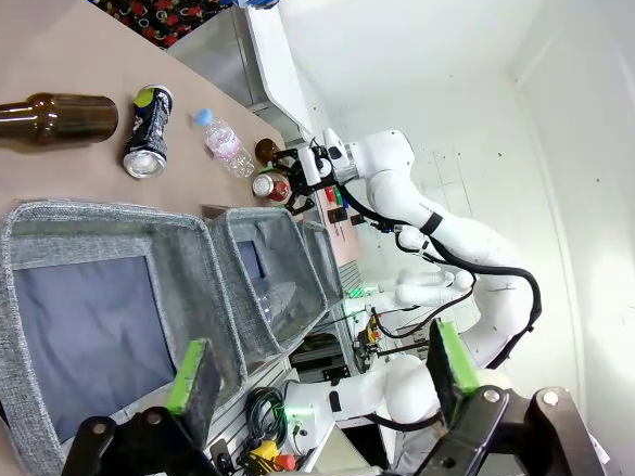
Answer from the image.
Determine whether the point at [599, 77] or the point at [594, 415] is closer to the camera.

the point at [599, 77]

closest to cam between the point at [503, 86] and the point at [221, 264]?

the point at [221, 264]

How far is the point at [483, 68] beyond the point at [35, 239] as seen from the camera? Roughly is fine.

2.6 m

What's the distance to the point at [567, 197] from the camera position? Roughly is fine.

2.7 m

how far away is the point at [35, 239] from the point at [483, 68]
Roughly is fine.

3.4 m

